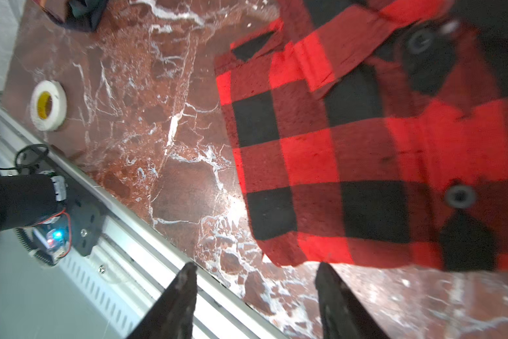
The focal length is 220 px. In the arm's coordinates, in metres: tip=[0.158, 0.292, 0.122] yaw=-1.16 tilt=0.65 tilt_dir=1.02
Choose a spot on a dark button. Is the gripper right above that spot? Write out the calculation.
Dark button: at (461, 196)
Going straight down, the gripper lands at: (295, 219)
Gap right in the picture ≈ 0.097 m
Gap up in the picture ≈ 0.025 m
Picture right, in the arm's axes = (cos(yaw), sin(yaw)) = (cos(-1.16), sin(-1.16)) = (0.399, -0.917)
Picture up, in the arm's axes = (-sin(yaw), cos(yaw)) = (0.917, 0.399)
Move = gap right × picture right + gap up × picture up = 0.097 × (0.399, -0.917) + 0.025 × (0.917, 0.399) = (0.062, -0.079) m
Target = tip + move = (0.158, 0.292) + (0.062, -0.079) = (0.220, 0.213) m
Length of the move = √(0.062² + (-0.079)²) = 0.100 m
Lined up (within 0.02 m)? 0.100 ≥ 0.02, so no
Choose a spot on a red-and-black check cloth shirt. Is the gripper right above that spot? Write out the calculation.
Red-and-black check cloth shirt: at (398, 99)
Going straight down, the gripper lands at: (295, 219)
Gap right in the picture ≈ 0.070 m
Gap up in the picture ≈ 0.080 m
Picture right, in the arm's axes = (cos(yaw), sin(yaw)) = (cos(-1.16), sin(-1.16)) = (0.399, -0.917)
Picture up, in the arm's axes = (-sin(yaw), cos(yaw)) = (0.917, 0.399)
Move = gap right × picture right + gap up × picture up = 0.070 × (0.399, -0.917) + 0.080 × (0.917, 0.399) = (0.101, -0.032) m
Target = tip + move = (0.158, 0.292) + (0.101, -0.032) = (0.259, 0.260) m
Length of the move = √(0.101² + (-0.032)²) = 0.106 m
Lined up (within 0.02 m)? 0.106 ≥ 0.02, so no
